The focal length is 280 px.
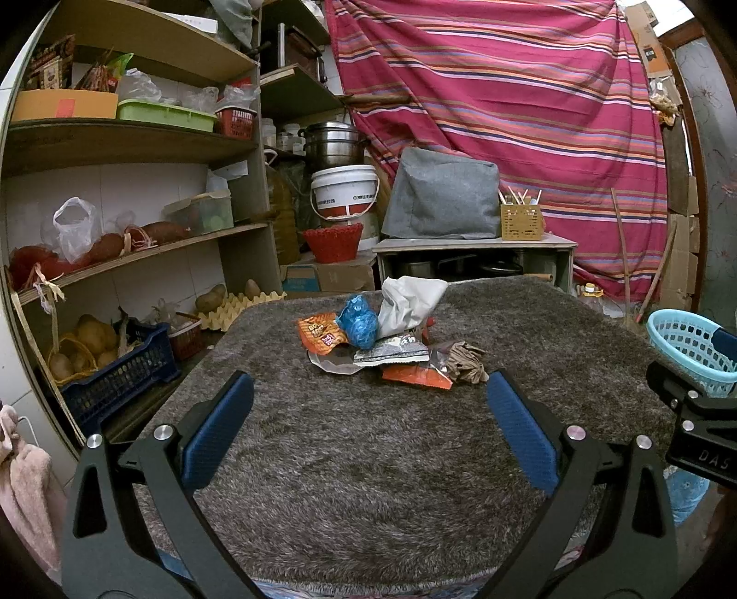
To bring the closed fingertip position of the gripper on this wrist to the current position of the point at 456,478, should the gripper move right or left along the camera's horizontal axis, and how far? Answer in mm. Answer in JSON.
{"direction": "right", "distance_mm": 71}

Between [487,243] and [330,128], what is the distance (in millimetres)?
815

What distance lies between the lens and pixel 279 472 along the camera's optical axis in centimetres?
21.5

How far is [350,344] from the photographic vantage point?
0.345 metres

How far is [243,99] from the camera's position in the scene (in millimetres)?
671

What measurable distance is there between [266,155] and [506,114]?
114.2 centimetres

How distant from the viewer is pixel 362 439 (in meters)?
0.250

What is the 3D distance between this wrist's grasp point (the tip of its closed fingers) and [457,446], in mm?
160

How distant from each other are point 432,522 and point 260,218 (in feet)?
3.207

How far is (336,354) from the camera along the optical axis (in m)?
0.355

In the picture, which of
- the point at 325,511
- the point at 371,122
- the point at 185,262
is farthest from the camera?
the point at 371,122

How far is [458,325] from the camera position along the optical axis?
46.6 centimetres

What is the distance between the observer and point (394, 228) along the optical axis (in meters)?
1.209

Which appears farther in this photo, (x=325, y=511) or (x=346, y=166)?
(x=346, y=166)

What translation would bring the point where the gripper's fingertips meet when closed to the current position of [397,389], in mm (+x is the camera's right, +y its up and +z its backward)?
(34, -79, -195)

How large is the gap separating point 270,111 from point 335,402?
1.370 m

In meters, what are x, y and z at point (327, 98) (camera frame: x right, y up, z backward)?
(-0.196, 0.936, -1.122)

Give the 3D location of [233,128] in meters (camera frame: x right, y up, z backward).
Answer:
(-0.431, 0.527, -0.723)

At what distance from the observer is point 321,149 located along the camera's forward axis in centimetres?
112.6

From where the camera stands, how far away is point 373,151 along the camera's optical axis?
132.2cm

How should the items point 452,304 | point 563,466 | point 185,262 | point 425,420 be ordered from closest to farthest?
point 563,466 → point 425,420 → point 452,304 → point 185,262

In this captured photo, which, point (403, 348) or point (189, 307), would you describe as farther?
point (189, 307)

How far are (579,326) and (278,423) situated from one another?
0.470 m

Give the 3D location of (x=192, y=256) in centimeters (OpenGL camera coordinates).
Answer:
(-63.9, 13.5, -88.3)

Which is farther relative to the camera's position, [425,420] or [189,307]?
[189,307]

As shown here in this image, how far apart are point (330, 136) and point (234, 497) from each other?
4.153 ft

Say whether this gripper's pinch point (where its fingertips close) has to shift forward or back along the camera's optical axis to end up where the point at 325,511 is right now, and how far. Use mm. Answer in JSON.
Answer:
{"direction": "forward", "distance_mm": 42}
